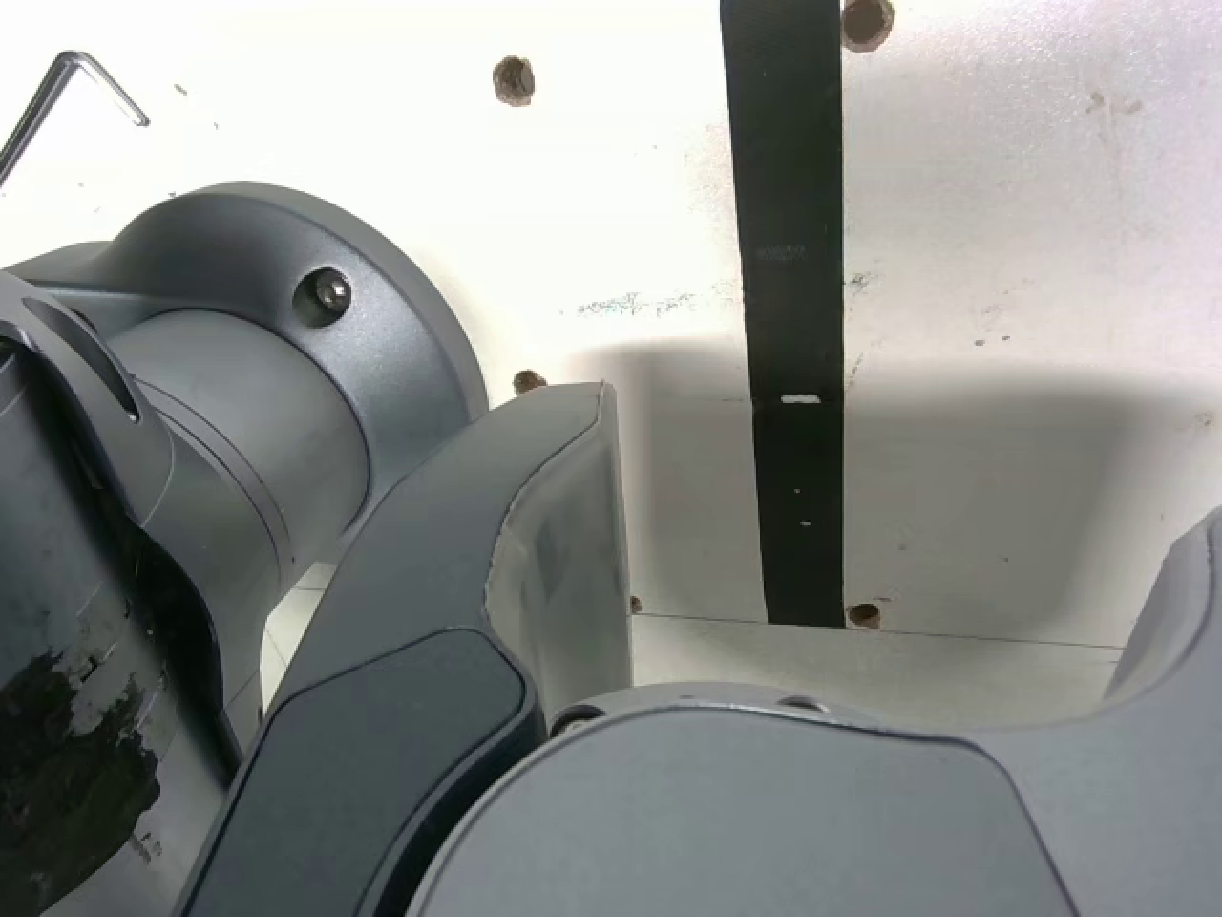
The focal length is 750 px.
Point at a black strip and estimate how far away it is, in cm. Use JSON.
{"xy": [795, 306], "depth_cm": 15.3}
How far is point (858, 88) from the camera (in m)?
0.130
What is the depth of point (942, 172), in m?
0.133
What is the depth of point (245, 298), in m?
0.161
